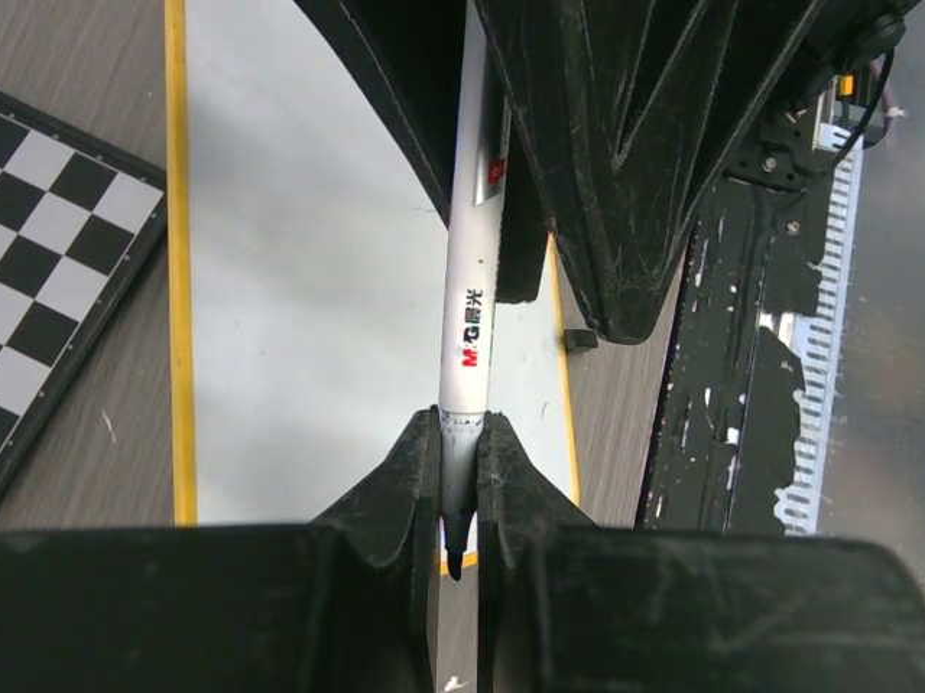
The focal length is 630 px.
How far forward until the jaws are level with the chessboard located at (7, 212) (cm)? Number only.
26.9
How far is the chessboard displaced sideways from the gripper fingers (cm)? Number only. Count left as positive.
31.7
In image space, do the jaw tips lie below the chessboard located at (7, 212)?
yes
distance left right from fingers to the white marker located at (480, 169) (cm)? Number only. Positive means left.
-0.5
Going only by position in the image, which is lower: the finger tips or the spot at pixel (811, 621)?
the spot at pixel (811, 621)
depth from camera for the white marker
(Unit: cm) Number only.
11.4
